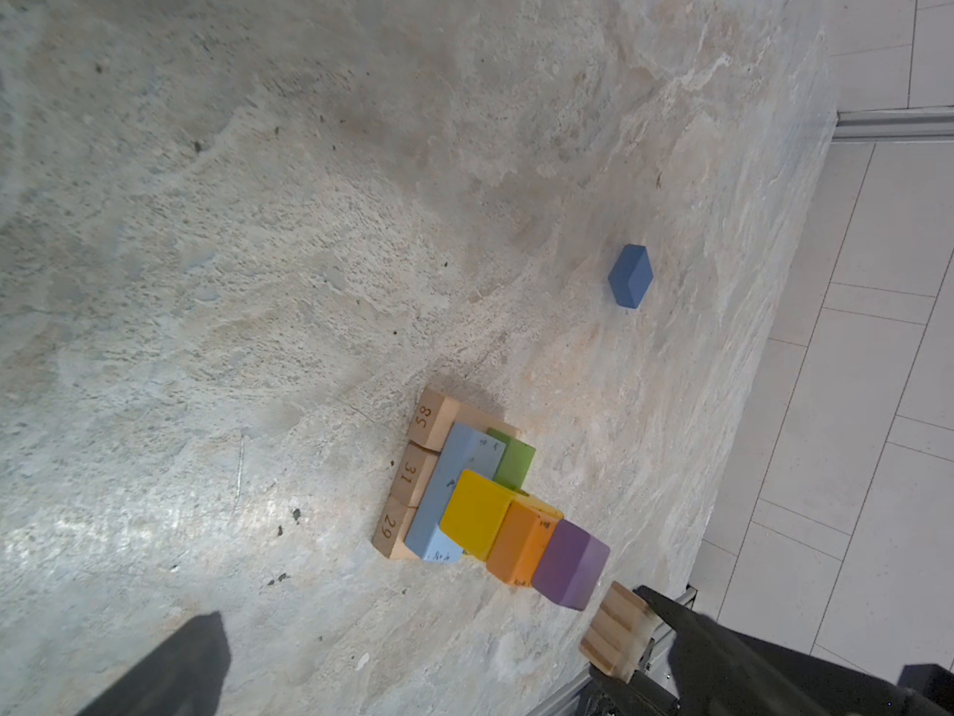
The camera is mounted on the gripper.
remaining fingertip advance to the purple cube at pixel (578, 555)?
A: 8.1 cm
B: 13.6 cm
A: 8.1 cm
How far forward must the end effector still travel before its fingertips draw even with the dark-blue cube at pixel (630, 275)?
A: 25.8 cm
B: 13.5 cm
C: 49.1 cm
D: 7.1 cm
A: 25.8 cm
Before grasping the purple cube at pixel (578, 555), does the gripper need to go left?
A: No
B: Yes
A: No
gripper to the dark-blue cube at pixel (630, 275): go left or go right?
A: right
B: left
A: right
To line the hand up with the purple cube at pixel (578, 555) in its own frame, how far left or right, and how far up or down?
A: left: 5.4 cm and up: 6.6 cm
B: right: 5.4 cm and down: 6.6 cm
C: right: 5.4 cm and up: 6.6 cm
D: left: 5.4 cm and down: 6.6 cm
B: right: 5.4 cm and down: 6.6 cm
